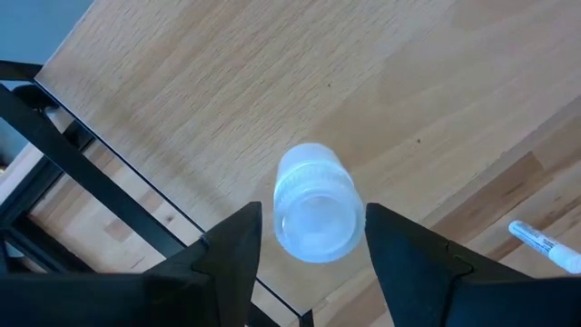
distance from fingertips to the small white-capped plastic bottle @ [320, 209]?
0.8cm.
